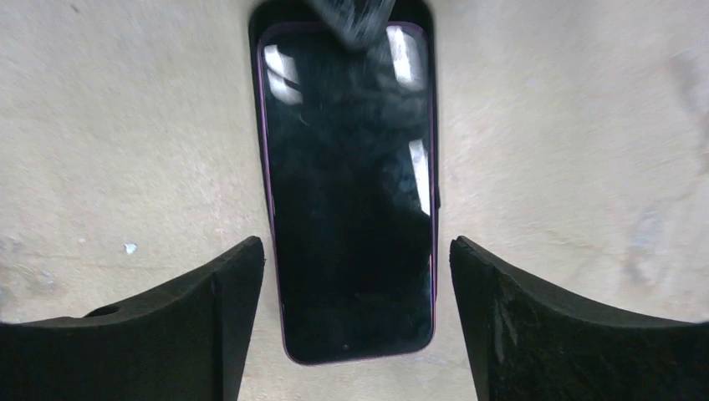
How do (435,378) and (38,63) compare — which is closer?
(38,63)

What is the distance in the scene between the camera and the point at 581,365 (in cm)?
6.2

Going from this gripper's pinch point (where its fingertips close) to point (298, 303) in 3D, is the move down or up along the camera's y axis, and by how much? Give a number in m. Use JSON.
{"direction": "down", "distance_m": 0.029}

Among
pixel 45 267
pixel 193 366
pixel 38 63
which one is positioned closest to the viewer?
pixel 193 366

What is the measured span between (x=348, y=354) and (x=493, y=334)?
0.291 ft

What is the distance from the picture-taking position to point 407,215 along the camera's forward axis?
0.161m

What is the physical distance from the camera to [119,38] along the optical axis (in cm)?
14.9

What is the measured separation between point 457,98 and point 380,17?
6.0 centimetres

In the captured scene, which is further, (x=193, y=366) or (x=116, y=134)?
(x=116, y=134)

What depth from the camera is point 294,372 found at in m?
0.195

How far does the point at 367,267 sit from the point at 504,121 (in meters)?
0.093

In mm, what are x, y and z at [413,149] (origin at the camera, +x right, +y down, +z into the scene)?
(22, -24, 155)

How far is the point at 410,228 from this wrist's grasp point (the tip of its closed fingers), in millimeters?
27

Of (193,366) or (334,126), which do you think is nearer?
(193,366)

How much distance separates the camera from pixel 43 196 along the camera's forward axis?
0.536ft

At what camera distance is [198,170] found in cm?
16.5

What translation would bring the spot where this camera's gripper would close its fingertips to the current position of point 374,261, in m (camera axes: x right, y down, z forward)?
(0.008, 0.010, 0.014)

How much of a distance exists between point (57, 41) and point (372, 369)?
211mm

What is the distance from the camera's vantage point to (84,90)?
0.503 feet

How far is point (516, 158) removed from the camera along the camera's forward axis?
17.4cm

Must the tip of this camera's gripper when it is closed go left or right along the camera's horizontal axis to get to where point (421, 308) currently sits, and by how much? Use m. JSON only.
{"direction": "right", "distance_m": 0.030}

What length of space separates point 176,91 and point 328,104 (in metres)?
0.067

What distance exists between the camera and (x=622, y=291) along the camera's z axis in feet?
0.649

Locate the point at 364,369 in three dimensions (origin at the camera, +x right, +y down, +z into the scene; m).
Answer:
(0.002, 0.089, 0.198)

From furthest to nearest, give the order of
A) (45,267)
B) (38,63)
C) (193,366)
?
1. (45,267)
2. (38,63)
3. (193,366)

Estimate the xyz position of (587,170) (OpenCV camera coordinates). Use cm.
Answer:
(11.2, -1.8, 17.8)

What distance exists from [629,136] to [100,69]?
243 mm
